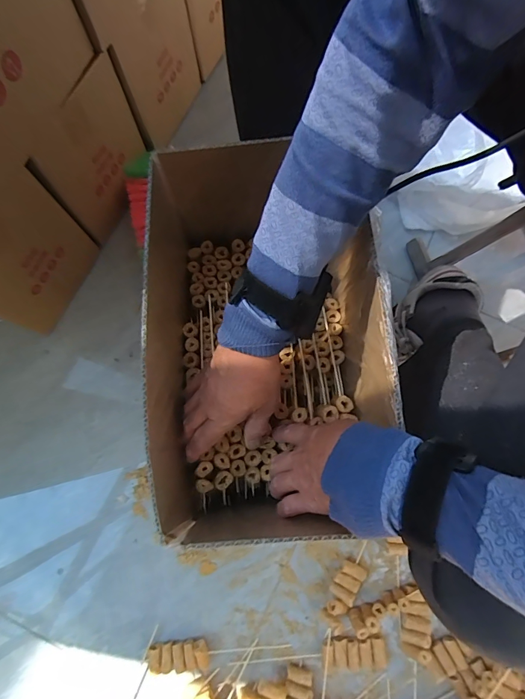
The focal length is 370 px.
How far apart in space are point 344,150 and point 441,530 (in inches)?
9.79

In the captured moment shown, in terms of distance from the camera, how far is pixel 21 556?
581mm

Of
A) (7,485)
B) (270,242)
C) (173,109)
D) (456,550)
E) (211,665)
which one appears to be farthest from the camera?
(173,109)

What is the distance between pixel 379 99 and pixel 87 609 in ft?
2.418

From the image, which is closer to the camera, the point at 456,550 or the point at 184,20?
the point at 456,550

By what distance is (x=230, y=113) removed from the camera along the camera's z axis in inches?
32.47

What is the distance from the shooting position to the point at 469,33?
0.220m

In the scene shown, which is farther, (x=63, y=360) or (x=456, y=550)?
(x=63, y=360)

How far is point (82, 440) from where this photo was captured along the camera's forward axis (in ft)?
2.039

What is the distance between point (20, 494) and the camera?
0.596 m

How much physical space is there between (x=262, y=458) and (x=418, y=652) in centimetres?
39.7

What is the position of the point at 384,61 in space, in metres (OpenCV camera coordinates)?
(0.071, -0.167, 0.224)

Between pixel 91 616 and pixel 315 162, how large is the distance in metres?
0.695

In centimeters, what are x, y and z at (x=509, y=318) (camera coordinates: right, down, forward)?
(44.1, -5.4, 67.8)

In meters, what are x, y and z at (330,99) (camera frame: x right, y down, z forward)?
(0.043, -0.159, 0.244)

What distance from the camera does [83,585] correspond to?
1.873 ft

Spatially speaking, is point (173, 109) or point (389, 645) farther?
point (173, 109)

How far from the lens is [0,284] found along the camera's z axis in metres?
0.528

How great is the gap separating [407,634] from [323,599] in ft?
0.419

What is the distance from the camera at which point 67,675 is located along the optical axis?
547 mm

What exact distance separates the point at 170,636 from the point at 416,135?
0.698m

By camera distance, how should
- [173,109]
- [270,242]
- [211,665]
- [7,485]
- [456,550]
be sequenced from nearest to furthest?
[456,550]
[270,242]
[211,665]
[7,485]
[173,109]

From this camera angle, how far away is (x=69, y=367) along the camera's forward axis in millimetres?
655
